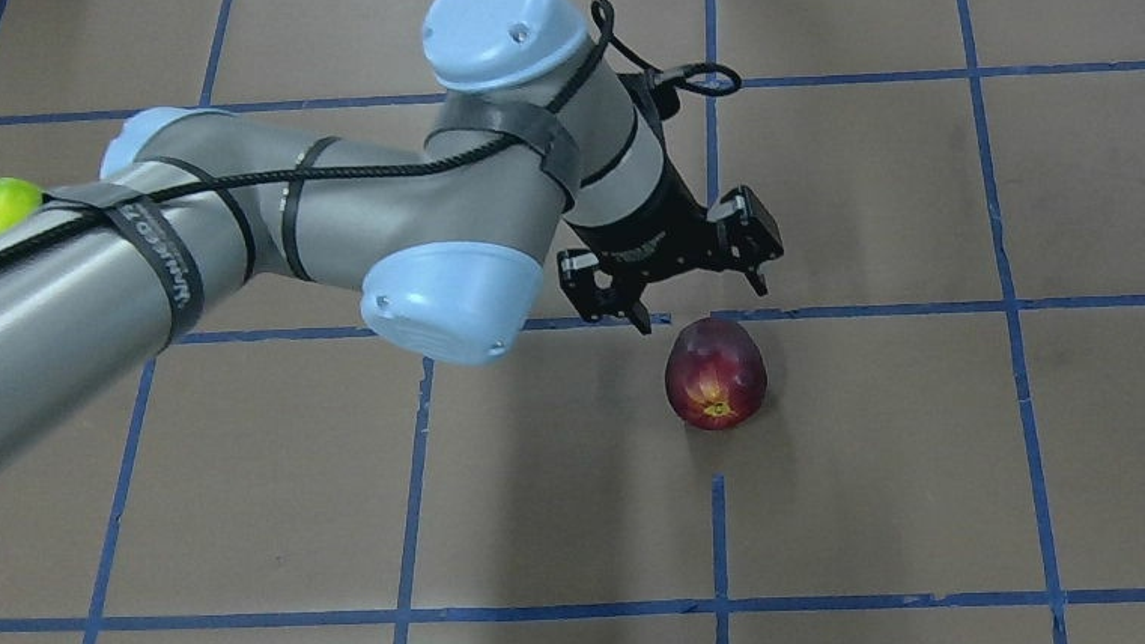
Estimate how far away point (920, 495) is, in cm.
80.8
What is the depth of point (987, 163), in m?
0.93
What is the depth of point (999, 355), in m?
0.86
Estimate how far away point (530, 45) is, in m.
0.50
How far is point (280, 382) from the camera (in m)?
0.88
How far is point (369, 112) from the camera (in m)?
0.99
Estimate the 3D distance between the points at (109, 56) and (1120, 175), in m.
0.97
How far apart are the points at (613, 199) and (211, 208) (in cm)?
21.7
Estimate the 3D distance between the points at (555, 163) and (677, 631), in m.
0.41
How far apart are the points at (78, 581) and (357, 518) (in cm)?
21.9
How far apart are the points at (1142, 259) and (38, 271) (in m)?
0.79
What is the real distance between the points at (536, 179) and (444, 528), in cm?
40.9
